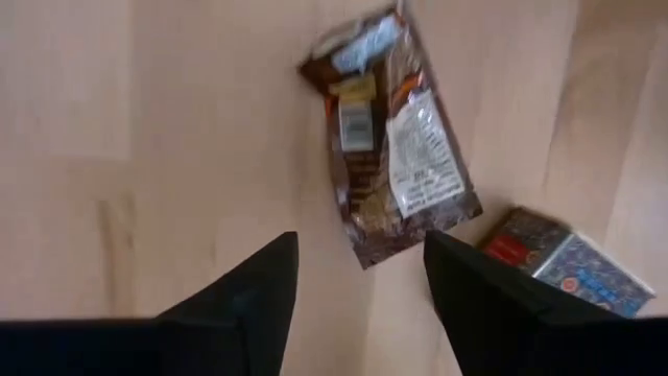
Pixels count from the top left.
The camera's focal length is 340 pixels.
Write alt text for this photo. A robot gripper's dark fingers point toward a shiny brown packet on a light wooden surface.
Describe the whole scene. A shiny brown packet with a white printed label lies on a pale wooden surface. A small box with dark, red and blue parts sits at the lower right, partly hidden by one of two black gripper fingers. The image is somewhat blurry.
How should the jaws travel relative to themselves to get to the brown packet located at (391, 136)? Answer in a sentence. Relative to the gripper's fingertips, the brown packet located at (391, 136) is positioned 2.1 cm to the right, 1.9 cm up and 7.8 cm forward.
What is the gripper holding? Nothing, its fingers look open.
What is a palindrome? A palindrome is a word or phrase that reads the same forwards and backwards, such as "level".
